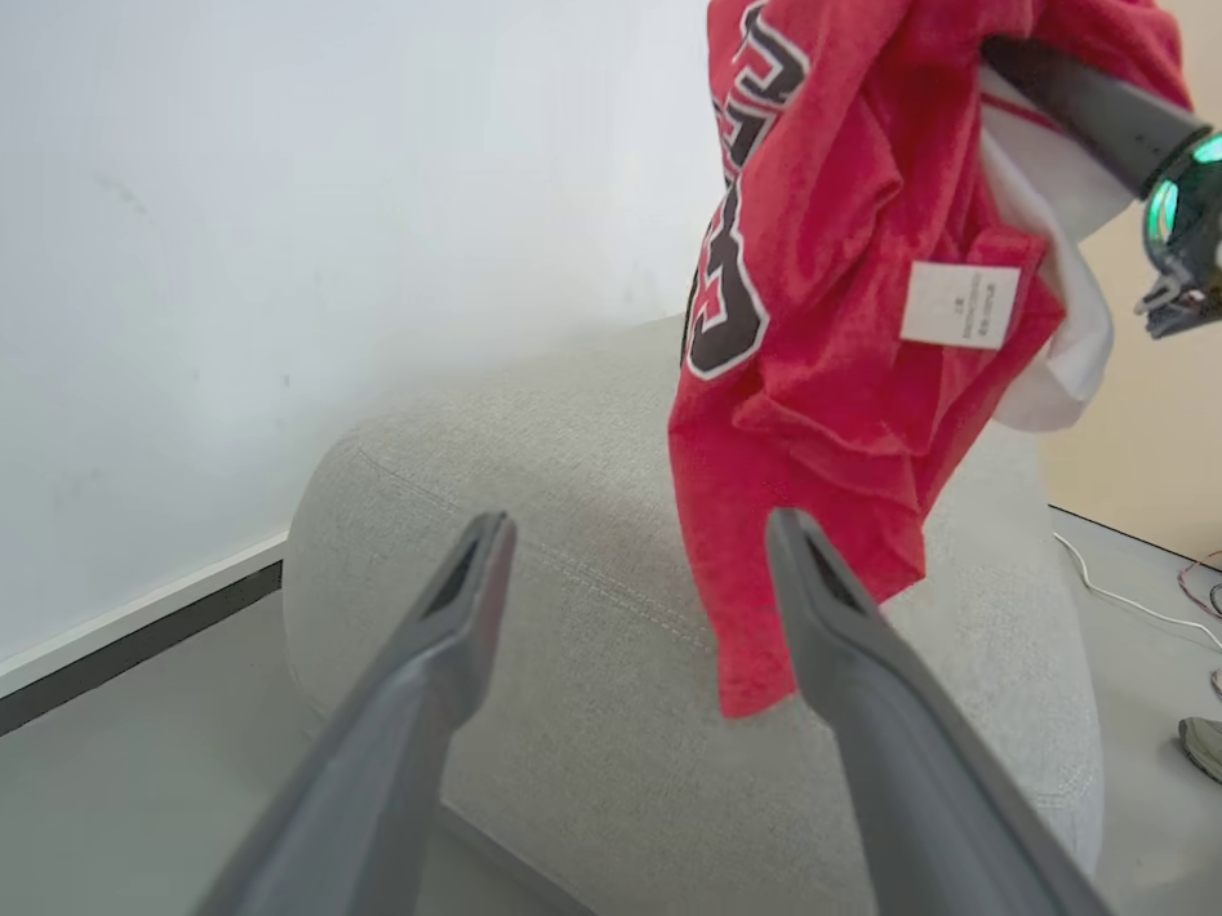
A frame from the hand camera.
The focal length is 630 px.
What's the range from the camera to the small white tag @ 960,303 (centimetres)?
19.5cm
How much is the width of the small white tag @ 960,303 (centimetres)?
3.3cm
